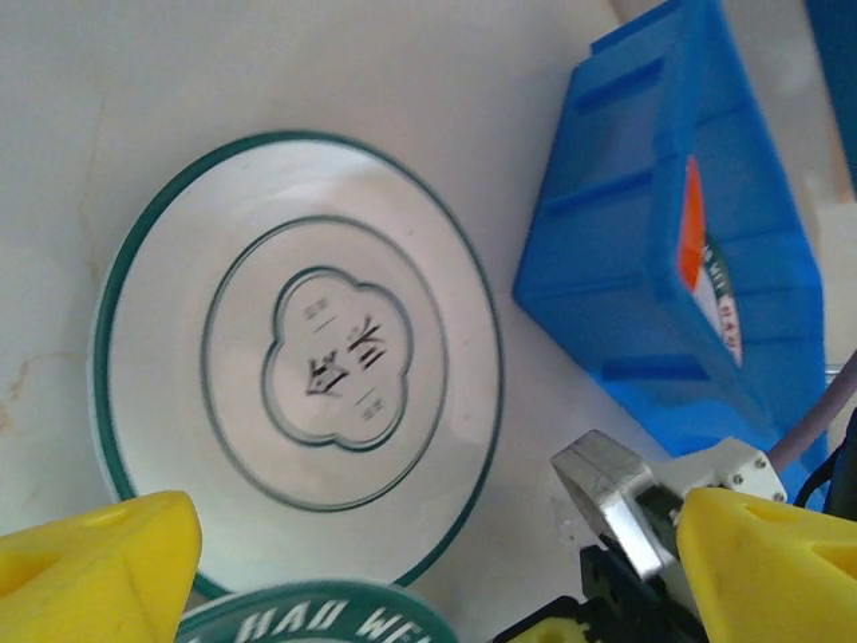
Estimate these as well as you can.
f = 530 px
In photo terms, if a rope tied to the white plate @ <299, 369> is pulled rightwards, does the white plate @ <299, 369> move away from the centre or toward the centre?
A) away from the centre
B) toward the centre
=> B
Say someone nudges the white plate @ <299, 369> straight away from the middle of the picture. Would it slide right or left?
A) left
B) right
=> A
